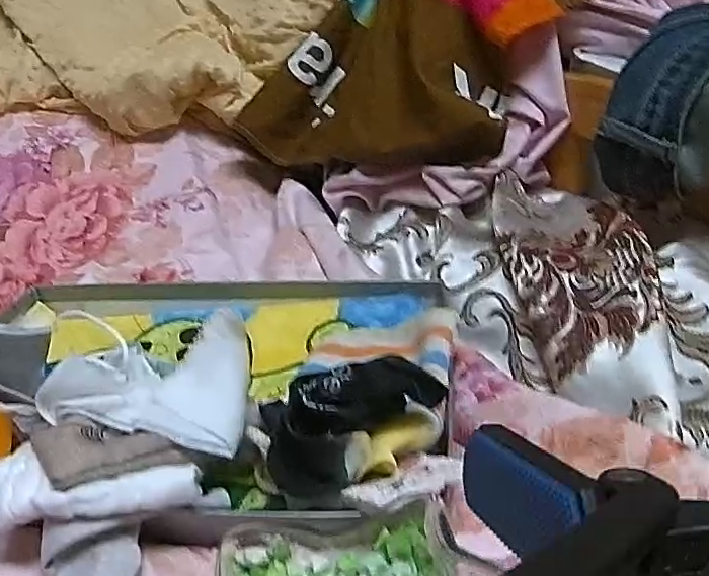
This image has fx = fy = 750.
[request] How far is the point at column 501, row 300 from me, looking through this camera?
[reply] 52.7 cm
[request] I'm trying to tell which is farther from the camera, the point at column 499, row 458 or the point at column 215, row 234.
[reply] the point at column 215, row 234
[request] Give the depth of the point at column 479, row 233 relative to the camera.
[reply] 63.3 cm
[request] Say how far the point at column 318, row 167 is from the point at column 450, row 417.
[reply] 43.6 cm
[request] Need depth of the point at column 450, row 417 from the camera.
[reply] 43.2 cm
